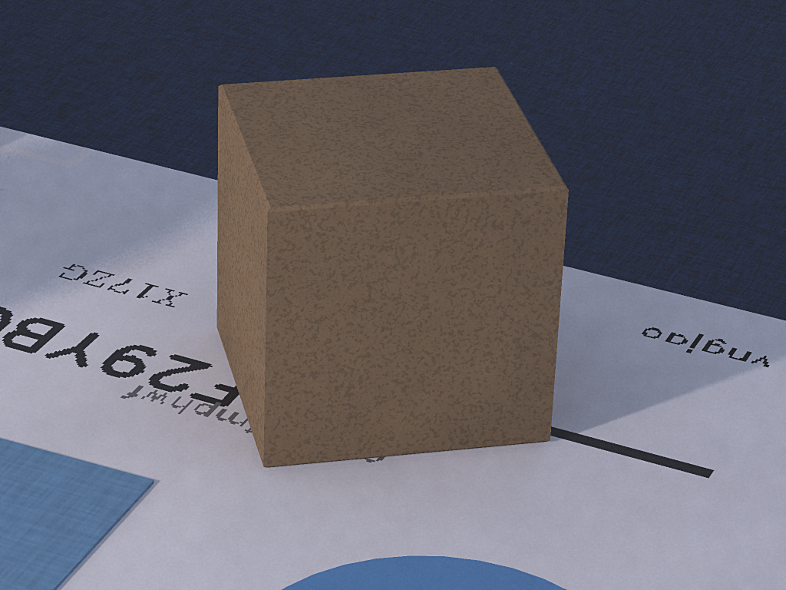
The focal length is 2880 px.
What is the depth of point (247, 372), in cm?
68.3
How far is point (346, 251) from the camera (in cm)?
64.7
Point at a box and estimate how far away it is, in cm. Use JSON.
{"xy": [388, 264], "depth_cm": 65.1}
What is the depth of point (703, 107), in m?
2.734
